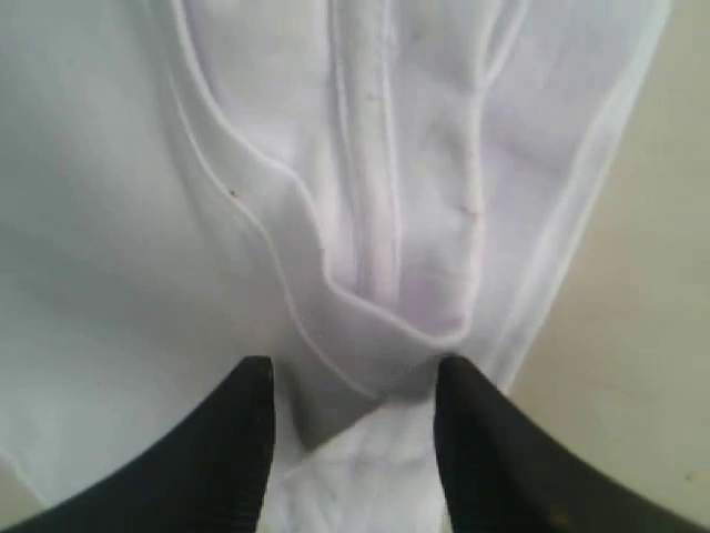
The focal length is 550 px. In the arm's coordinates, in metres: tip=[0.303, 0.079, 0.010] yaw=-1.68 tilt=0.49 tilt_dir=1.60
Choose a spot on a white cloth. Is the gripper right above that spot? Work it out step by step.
White cloth: at (344, 189)
Spot straight below the gripper: (369, 369)
Error right in the image ≈ -0.010 m
Error up in the image ≈ 0.040 m
Image right, in the arm's axes = (cos(yaw), sin(yaw)) = (cos(-1.68), sin(-1.68)) = (-0.109, -0.994)
Image up, in the arm's axes = (-sin(yaw), cos(yaw)) = (0.994, -0.109)
Move = error right × image right + error up × image up = -0.010 × (-0.109, -0.994) + 0.040 × (0.994, -0.109) = (0.041, 0.006) m
New position = tip + move = (0.303, 0.079) + (0.041, 0.006) = (0.344, 0.085) m
Distance to move = √(0.041² + 0.006²) = 0.041 m
Lined up (within 0.02 m)? 0.041 ≥ 0.02, so no
